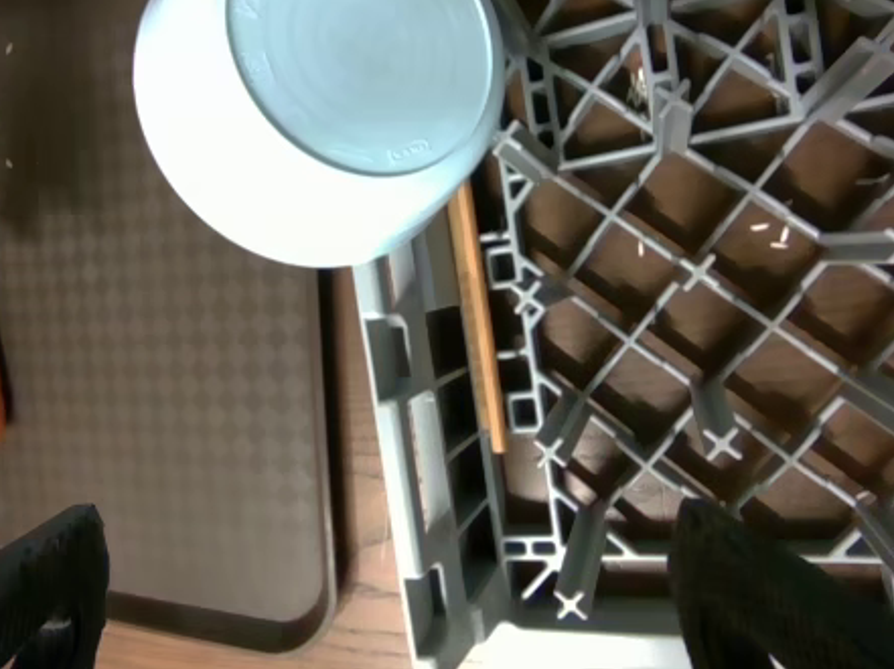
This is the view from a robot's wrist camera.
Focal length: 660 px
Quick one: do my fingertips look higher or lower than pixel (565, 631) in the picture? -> Higher
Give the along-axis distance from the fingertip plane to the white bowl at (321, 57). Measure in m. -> ~0.120 meters
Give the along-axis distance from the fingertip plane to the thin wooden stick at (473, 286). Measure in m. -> ~0.199 meters
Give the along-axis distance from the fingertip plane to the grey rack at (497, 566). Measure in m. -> ~0.158 meters
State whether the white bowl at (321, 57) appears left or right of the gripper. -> Left
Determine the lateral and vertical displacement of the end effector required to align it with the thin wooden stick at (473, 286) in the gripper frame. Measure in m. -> 0.036 meters right; 0.038 meters down
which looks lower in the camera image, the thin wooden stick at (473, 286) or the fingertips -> The fingertips
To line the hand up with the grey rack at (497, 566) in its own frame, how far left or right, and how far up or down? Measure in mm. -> 50 millimeters right; 161 millimeters down
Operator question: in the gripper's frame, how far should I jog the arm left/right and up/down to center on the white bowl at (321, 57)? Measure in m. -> 0.019 meters left; 0.061 meters up
